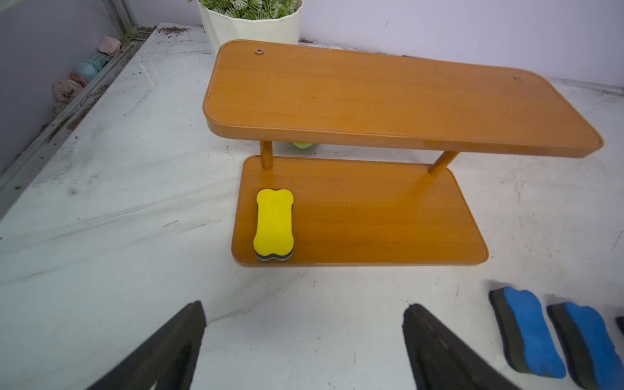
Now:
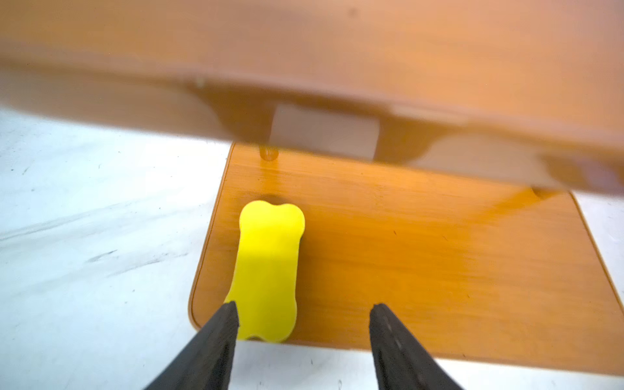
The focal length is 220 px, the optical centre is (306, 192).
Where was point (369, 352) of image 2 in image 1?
[333, 265]
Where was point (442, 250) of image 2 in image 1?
[375, 209]
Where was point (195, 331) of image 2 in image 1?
[230, 259]
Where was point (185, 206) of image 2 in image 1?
[218, 194]
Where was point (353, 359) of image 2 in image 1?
[322, 270]
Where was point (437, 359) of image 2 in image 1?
[373, 265]
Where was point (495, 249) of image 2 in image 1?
[407, 207]
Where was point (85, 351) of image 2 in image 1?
[168, 271]
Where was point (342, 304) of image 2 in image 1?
[316, 239]
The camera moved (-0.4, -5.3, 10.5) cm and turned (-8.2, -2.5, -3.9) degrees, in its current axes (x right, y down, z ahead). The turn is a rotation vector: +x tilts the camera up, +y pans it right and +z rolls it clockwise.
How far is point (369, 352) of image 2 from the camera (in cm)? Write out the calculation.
In image 1: (333, 265)
Lens distortion: small, but non-square pixels can throw off triangulation
Estimated depth ≈ 13.8 cm
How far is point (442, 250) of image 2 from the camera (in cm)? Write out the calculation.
In image 1: (375, 209)
Lens distortion: small
Without the rotation = (375, 209) rotated by (8.2, 2.5, 3.9) degrees = (385, 183)
Disparity in y = 183 - 250 = -67 px
Pixels from centre = 183 - 192 = -9 px
Depth = (focal length · move down - pixels from centre · move ahead) / disparity = (220 · (-5.3) - (-9) · 10.5) / (-67) = (-1166 - (-94.5)) / (-67) = -1071.5 / (-67) = 16.0 cm
